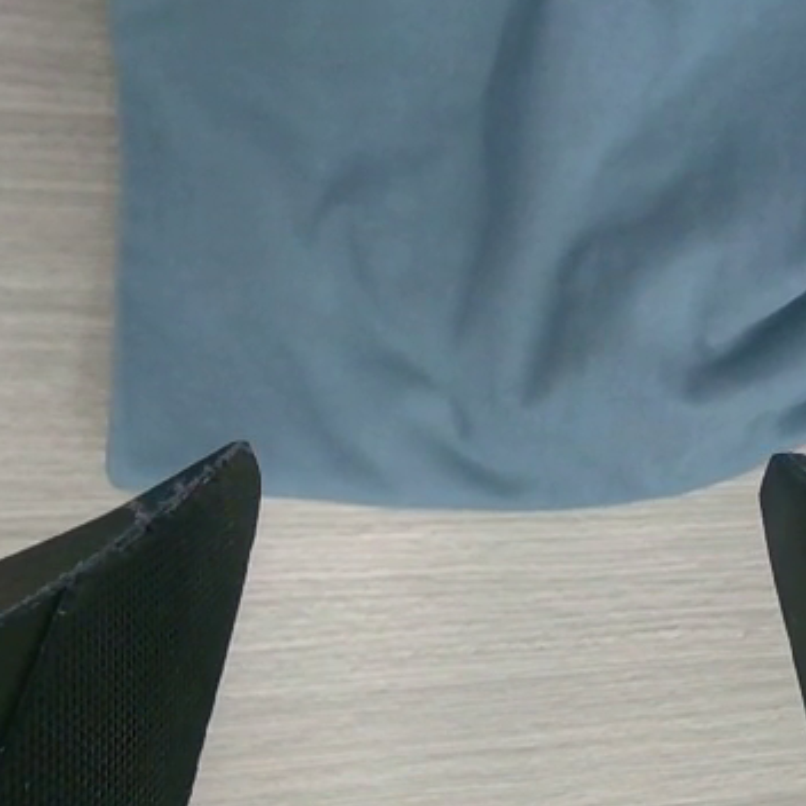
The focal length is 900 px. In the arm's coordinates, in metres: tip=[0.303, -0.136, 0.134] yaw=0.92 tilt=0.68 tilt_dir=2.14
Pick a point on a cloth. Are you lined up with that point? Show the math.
Cloth: pixel (589, 156)
Where the gripper would land, going straight down: (412, 324)
Error right in the image: about 0.046 m
Error up in the image: about 0.048 m
Image right, in the arm's axes = (cos(yaw), sin(yaw)) = (cos(0.92), sin(0.92)) = (0.606, 0.796)
Image up, in the arm's axes = (-sin(yaw), cos(yaw)) = (-0.796, 0.606)
Move = error right * image right + error up * image up = 0.046 * (0.606, 0.796) + 0.048 * (-0.796, 0.606) = (-0.010, 0.066) m
Goal = tip + move = (0.303, -0.136) + (-0.010, 0.066) = (0.293, -0.070) m
Length of the move = sqrt((-0.010)^2 + 0.066^2) = 0.067 m
Lined up (within 0.02 m)? 0.067 >= 0.02, so no
